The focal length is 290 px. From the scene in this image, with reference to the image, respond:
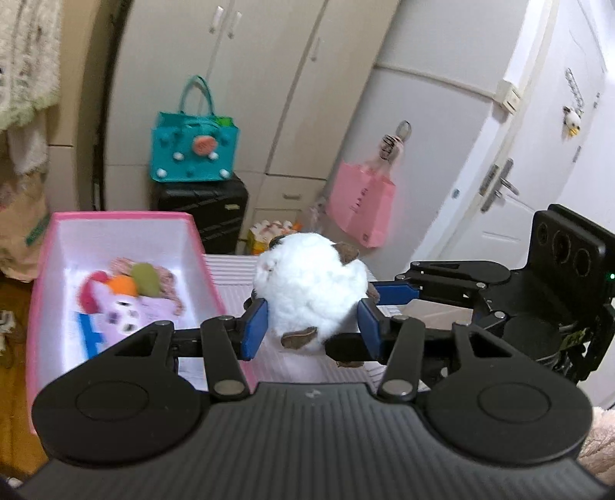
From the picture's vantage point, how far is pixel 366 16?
96.8 cm

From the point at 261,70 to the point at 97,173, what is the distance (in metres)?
0.85

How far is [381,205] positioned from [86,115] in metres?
1.28

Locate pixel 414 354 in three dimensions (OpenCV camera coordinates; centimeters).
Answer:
(3.0, 3.4, 7.5)

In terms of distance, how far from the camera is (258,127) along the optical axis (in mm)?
1113

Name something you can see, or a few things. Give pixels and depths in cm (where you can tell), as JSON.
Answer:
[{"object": "teal bag", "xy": [191, 153], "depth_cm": 86.8}, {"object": "pink box", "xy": [46, 307]}, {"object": "pink bag", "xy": [361, 207], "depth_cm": 113.6}, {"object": "pink striped bed", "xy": [230, 269], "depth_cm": 49.1}, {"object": "round white plush toy", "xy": [311, 284], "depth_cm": 14.5}, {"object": "black suitcase", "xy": [207, 215], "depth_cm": 98.6}]

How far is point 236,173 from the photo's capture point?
1200 millimetres

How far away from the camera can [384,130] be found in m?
1.15

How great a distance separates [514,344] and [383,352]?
85 mm

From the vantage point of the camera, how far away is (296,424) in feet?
0.15

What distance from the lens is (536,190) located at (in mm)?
1018

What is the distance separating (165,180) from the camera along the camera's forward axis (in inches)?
34.52

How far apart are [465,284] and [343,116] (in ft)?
4.07

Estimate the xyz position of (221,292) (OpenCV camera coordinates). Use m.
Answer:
(-0.142, 0.087, 0.440)

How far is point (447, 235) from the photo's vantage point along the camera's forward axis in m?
0.98

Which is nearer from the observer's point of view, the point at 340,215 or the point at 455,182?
the point at 455,182

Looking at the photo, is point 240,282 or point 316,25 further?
point 316,25

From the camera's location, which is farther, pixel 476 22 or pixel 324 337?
pixel 476 22
